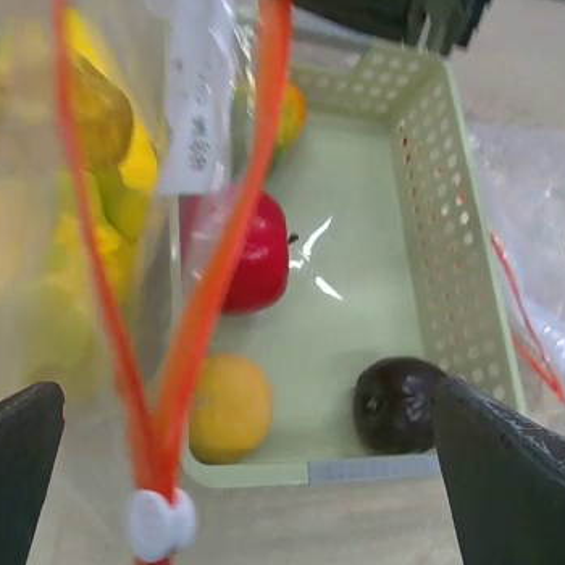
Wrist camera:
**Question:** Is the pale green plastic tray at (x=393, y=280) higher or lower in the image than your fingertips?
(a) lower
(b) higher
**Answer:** b

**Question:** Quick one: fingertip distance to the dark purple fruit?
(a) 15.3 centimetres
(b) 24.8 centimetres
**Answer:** b

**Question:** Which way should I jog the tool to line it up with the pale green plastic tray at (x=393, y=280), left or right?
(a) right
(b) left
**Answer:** a

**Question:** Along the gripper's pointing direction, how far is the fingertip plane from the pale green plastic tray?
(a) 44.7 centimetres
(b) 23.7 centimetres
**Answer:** b

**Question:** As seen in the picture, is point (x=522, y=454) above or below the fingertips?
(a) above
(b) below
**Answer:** b

